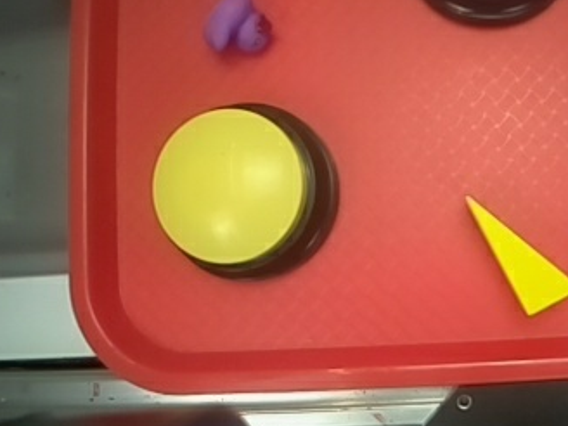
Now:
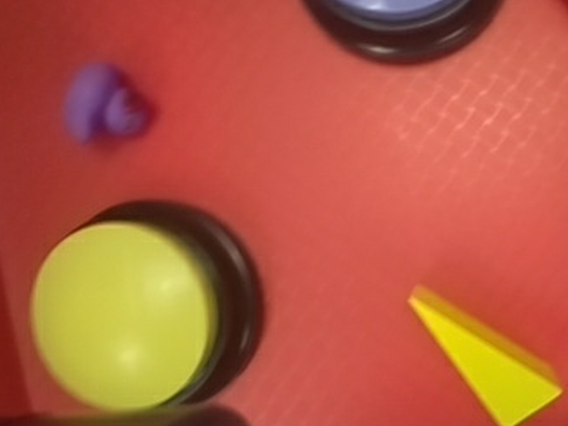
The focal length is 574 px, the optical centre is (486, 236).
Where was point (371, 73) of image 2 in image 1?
[452, 30]
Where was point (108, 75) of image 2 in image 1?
[246, 2]
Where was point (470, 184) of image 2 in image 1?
[519, 126]
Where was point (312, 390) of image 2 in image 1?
[369, 278]
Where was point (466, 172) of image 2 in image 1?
[518, 117]
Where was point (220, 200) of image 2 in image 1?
[317, 114]
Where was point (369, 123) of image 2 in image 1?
[446, 69]
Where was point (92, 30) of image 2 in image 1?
out of view
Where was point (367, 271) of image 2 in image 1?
[429, 185]
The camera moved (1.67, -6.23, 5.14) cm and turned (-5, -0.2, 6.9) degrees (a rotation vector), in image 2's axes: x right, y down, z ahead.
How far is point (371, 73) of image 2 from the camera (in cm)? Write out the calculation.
In image 1: (452, 30)
Lens distortion: small
Corrected for the turn = (452, 30) rotated by (5, 0.2, -6.9) degrees = (424, -23)
Shift in y = -23 − 73 = -96 px
Pixels from centre = -23 − 236 = -259 px
Depth = (focal length × move down − pixels from centre × move ahead) / shift = (574 × (-6.23) − (-259) × 5.14) / (-96) = (-3576.02 − (-1331.26)) / (-96) = -2244.76 / (-96) = 23.4 cm
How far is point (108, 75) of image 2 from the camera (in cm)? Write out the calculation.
In image 1: (246, 2)
Lens distortion: too large to triangulate
Depth by eye ≈ 21.5 cm
